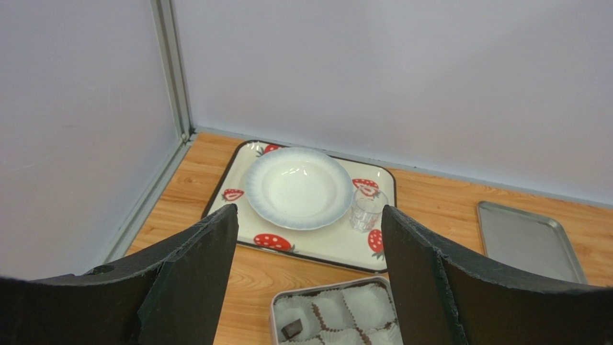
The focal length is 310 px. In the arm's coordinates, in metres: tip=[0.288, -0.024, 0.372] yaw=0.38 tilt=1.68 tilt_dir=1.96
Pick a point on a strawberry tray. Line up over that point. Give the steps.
Strawberry tray: pixel (333, 245)
Spot straight below the gripper: below the image
Gap right in the image ≈ 0.089 m
Gap up in the image ≈ 0.223 m
Image right, in the arm's axes = (cos(yaw), sin(yaw)) = (cos(0.38), sin(0.38)) = (0.929, 0.371)
Image up, in the arm's axes = (-sin(yaw), cos(yaw)) = (-0.371, 0.929)
Move = gap right × image right + gap up × image up = 0.089 × (0.929, 0.371) + 0.223 × (-0.371, 0.929) = (0.000, 0.240) m
Goal = tip + move = (0.288, -0.024) + (0.000, 0.240) = (0.288, 0.216) m
Length of the move = √(0.000² + 0.240²) = 0.240 m
Lined up before the move (within 0.02 m)? 0.240 ≥ 0.02, so no
